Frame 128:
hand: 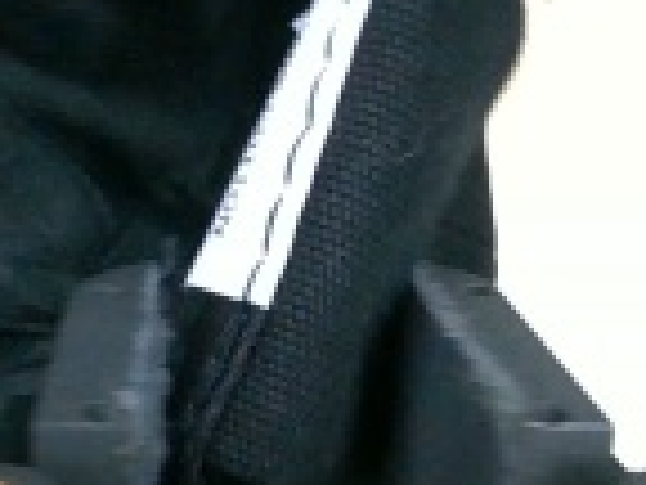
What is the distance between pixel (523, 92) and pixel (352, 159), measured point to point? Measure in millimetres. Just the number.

131

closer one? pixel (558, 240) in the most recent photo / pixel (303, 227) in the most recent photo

pixel (303, 227) in the most recent photo

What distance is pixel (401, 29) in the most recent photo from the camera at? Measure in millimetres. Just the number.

99

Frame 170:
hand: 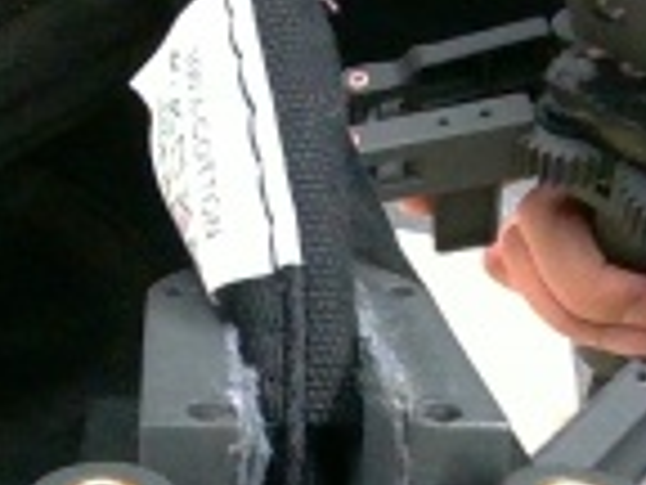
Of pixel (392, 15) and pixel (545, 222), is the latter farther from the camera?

no

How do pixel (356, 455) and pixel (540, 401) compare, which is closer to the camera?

pixel (356, 455)

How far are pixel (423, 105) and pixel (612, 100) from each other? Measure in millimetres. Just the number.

47

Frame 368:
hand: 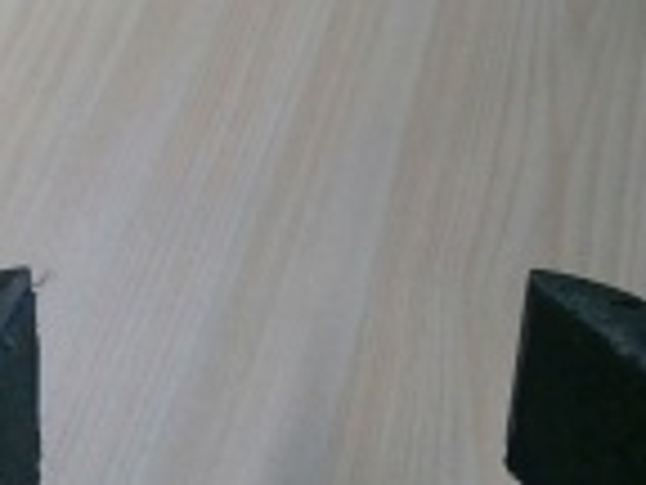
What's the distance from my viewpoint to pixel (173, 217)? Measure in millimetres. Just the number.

230

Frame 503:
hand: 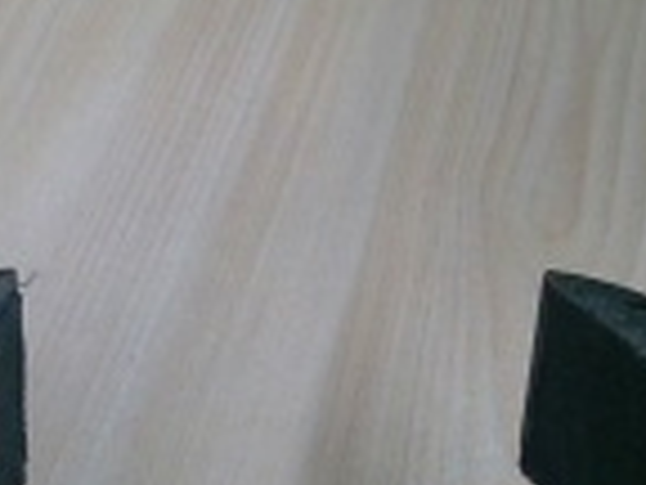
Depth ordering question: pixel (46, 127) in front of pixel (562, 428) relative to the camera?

no

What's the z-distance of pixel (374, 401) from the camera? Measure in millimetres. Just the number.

174

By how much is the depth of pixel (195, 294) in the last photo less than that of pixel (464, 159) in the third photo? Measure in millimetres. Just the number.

61

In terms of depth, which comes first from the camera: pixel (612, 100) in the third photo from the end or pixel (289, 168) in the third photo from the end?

pixel (289, 168) in the third photo from the end

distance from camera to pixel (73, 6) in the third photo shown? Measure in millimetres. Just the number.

280

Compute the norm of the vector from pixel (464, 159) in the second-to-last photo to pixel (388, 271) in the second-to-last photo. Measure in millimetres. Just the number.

41

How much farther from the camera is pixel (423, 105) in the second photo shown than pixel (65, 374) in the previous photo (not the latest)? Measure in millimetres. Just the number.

62

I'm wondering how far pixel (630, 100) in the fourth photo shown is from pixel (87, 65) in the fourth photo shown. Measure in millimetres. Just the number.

121

